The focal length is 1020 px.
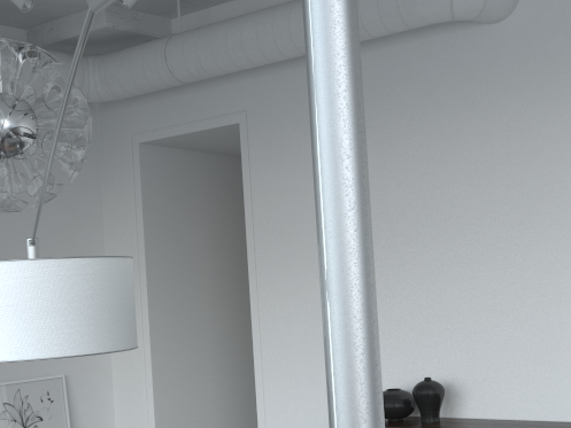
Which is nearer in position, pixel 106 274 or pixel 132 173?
pixel 106 274

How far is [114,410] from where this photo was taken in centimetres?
723

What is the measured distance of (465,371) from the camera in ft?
17.8

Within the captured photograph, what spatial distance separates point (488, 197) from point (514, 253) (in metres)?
0.33

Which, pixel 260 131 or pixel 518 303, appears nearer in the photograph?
pixel 518 303

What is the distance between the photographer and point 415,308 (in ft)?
18.5

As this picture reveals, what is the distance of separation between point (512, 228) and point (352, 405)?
16.4 ft

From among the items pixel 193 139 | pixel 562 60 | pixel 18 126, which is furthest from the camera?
pixel 193 139

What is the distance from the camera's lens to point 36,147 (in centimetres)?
309

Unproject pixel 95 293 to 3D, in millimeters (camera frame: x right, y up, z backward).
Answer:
(-390, -164, -2103)

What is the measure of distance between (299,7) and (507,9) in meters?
1.14

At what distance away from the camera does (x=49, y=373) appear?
6840 mm

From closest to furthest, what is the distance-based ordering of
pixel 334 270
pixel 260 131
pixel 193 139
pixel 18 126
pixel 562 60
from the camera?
pixel 334 270 < pixel 18 126 < pixel 562 60 < pixel 260 131 < pixel 193 139

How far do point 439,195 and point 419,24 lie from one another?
928 mm

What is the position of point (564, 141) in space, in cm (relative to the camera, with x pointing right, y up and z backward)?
(140, 36, -511)

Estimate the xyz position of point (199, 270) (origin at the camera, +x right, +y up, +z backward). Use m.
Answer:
(-0.63, -0.41, -7.46)

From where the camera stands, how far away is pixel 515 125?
208 inches

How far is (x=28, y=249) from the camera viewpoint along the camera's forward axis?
2.24m

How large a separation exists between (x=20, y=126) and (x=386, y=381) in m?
3.27

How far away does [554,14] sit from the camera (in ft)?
16.9

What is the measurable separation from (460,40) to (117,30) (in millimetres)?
2303

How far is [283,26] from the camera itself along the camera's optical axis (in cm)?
572

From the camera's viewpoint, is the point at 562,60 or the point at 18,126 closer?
the point at 18,126
